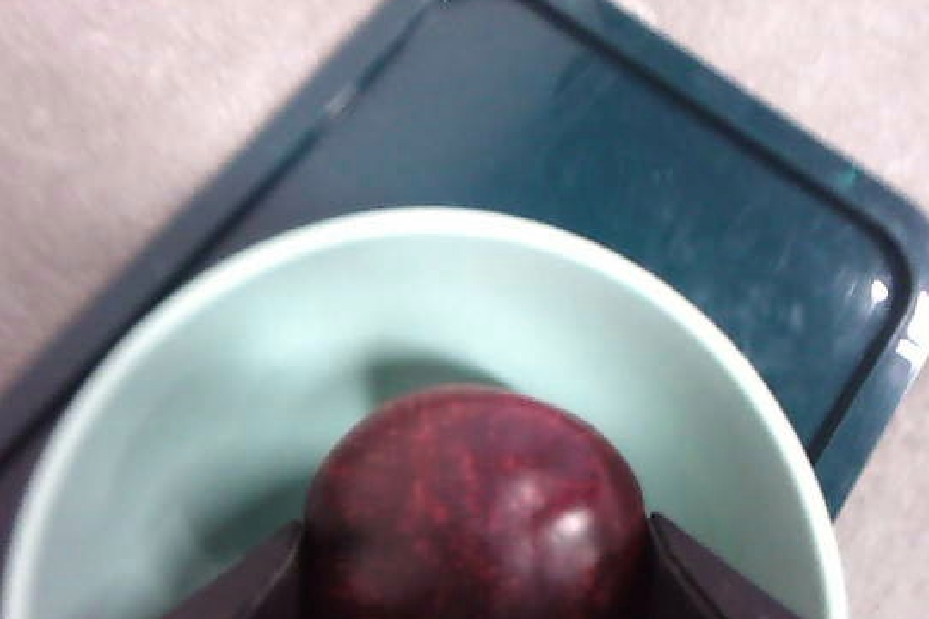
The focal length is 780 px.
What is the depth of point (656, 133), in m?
0.207
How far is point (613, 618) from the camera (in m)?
0.102
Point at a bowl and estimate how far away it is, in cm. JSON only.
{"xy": [184, 451], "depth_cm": 14.6}
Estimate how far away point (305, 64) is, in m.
0.207
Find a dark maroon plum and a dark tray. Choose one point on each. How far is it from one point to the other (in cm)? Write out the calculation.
Dark maroon plum: at (475, 597), depth ~ 9.9 cm
Dark tray: at (498, 86), depth ~ 20.7 cm
Difference across the image ~ 10.2 cm
Depth difference = 20.7 - 9.9 = 10.8 cm
Straight-line distance = sqrt(difference across the image**2 + depth difference**2) = sqrt(10.2**2 + 10.8**2) = 14.9 cm
